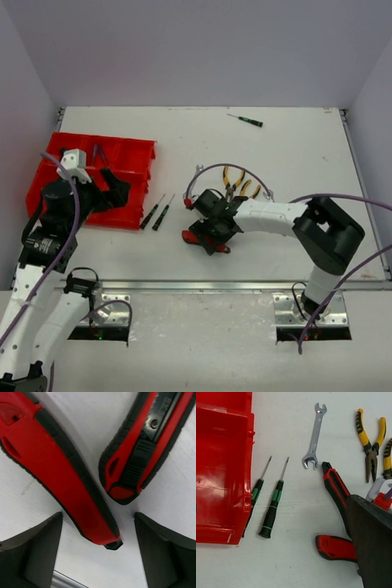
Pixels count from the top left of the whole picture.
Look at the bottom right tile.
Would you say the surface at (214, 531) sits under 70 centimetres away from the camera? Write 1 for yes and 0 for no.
1
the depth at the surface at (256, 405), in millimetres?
442
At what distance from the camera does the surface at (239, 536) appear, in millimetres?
341
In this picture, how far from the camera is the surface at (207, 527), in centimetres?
32.1
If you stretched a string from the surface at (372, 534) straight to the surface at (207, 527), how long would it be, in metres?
0.257
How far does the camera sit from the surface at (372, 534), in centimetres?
11.1
